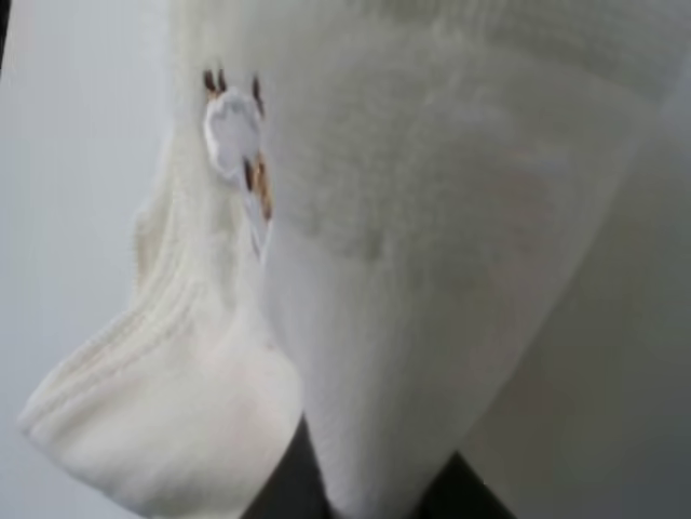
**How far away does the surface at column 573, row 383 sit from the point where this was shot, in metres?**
It's 0.141 m away.

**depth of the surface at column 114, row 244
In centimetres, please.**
Roughly 28.4 cm.

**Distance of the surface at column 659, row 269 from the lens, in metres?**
Looks like 0.128 m.

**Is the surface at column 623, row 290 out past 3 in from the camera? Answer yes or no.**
Yes

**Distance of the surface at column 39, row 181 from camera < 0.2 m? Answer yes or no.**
No

